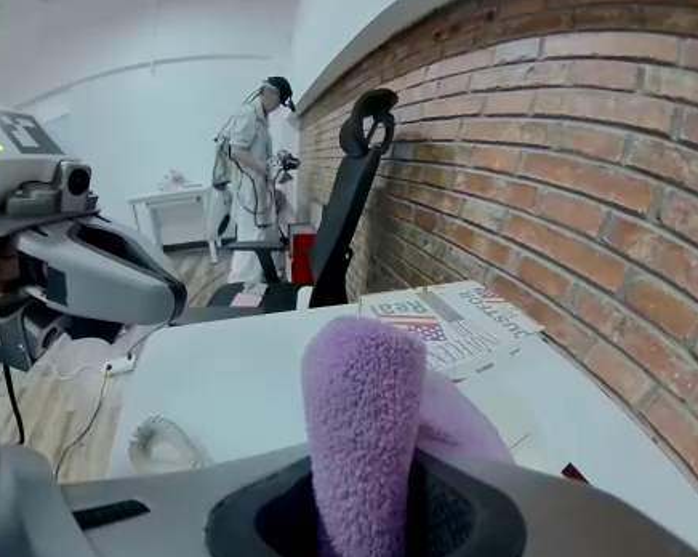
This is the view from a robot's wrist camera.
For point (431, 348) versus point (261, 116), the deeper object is point (261, 116).
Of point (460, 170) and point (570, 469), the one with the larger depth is point (460, 170).
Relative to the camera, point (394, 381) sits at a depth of 64 mm.
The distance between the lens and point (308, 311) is 377 mm.
